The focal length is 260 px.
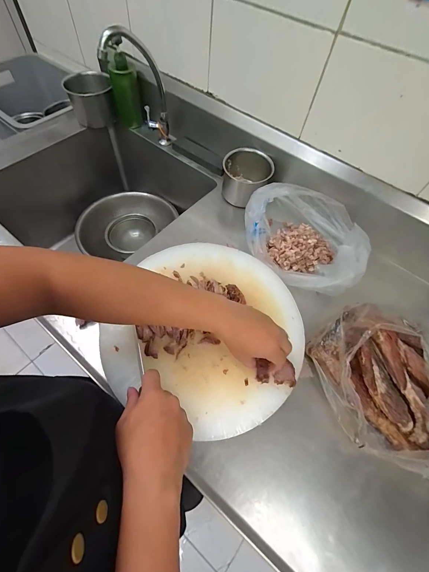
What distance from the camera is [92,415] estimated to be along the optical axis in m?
0.28

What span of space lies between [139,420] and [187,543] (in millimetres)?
1149

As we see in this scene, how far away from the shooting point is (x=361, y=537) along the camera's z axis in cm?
40.2

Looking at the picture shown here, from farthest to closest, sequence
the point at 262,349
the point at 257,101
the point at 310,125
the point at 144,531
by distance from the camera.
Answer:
the point at 257,101 → the point at 310,125 → the point at 262,349 → the point at 144,531

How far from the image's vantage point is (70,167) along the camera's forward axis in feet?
2.82

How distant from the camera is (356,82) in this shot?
20.98 inches

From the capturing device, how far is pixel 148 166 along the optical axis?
1.10 meters

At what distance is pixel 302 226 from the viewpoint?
70.6cm

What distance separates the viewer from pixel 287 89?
32.77 inches

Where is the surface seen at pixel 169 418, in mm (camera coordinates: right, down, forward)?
(-50, 145, 288)

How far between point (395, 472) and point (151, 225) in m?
1.00

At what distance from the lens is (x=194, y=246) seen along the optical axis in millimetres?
554

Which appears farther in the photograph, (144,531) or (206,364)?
(206,364)

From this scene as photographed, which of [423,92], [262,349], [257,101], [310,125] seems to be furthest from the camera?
[257,101]

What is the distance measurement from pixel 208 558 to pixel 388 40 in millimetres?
1615

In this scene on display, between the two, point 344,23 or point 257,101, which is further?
point 257,101

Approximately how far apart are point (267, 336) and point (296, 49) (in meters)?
0.82

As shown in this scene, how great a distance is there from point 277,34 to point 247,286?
68.0 cm

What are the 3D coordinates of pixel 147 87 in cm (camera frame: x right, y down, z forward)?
(-21.7, -64.6, 83.4)

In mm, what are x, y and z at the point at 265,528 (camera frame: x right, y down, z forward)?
(76, 363, 398)

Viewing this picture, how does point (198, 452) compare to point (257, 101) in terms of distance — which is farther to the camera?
point (257, 101)

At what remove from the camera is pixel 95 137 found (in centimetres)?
90.6

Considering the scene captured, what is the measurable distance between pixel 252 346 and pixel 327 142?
56.1cm
